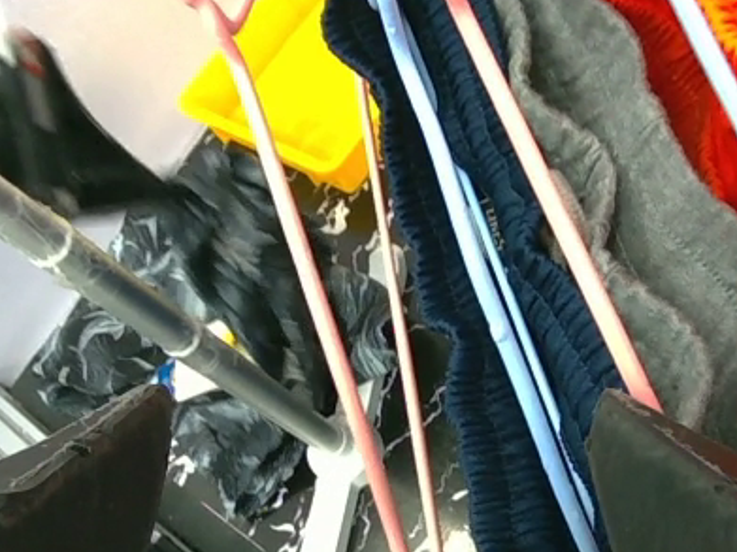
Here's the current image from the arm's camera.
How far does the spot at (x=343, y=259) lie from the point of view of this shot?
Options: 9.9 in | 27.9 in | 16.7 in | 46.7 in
27.9 in
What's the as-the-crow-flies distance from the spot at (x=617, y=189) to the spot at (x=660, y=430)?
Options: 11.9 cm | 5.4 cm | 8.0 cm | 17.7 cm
11.9 cm
